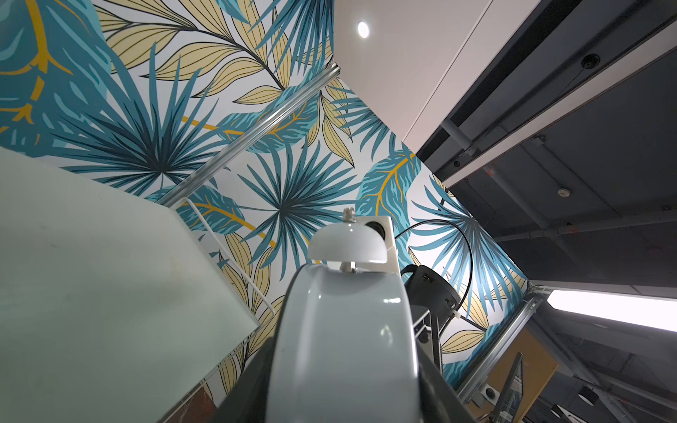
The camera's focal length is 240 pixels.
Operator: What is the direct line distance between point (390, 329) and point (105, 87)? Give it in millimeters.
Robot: 627 mm
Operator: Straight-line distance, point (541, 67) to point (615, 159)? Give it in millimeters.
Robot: 1101 mm
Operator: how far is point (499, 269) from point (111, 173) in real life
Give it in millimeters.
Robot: 1149 mm
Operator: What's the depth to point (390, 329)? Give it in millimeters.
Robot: 80 mm
